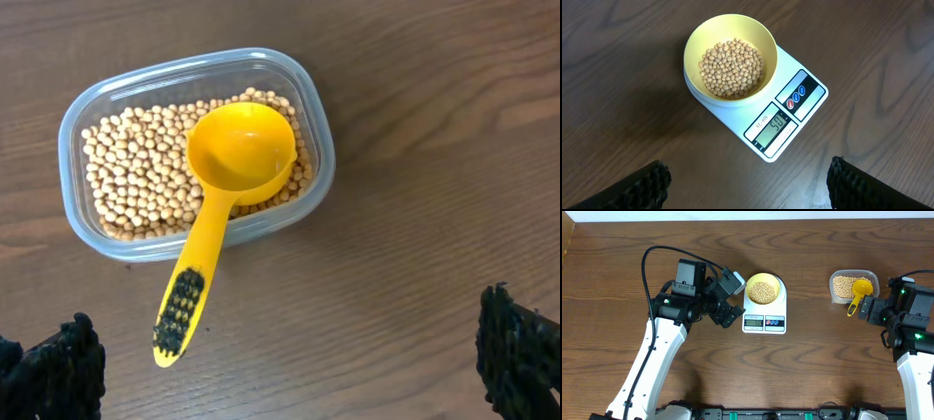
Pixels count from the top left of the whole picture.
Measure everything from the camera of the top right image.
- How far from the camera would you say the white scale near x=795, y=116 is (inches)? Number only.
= 11.4
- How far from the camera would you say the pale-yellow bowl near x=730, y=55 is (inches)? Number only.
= 11.0
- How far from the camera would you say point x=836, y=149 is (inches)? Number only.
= 11.7
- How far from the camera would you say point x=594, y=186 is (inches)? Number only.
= 10.8
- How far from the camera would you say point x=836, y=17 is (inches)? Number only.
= 13.9
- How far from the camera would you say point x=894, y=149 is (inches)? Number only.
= 11.8
